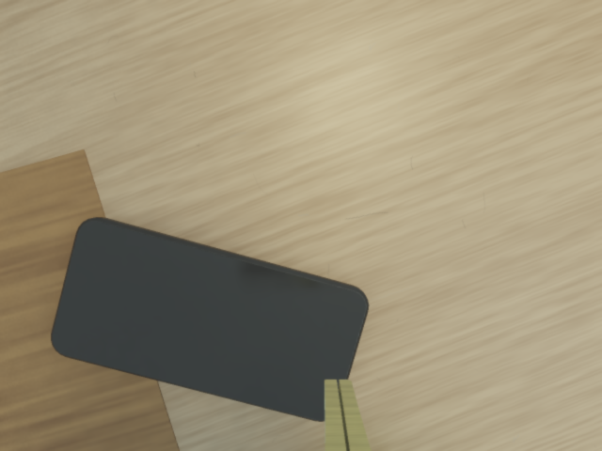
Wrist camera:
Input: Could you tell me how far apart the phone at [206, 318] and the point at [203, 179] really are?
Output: I get 7.1 centimetres.
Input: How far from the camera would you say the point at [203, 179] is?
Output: Estimated at 22.2 centimetres.
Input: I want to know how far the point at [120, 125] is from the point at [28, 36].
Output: I get 6.2 centimetres.
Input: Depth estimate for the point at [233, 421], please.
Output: Around 23.1 centimetres.
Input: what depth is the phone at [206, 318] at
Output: Its depth is about 21.8 centimetres.
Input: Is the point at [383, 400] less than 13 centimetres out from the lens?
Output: Nope
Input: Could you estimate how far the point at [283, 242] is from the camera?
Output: About 22.5 centimetres from the camera.
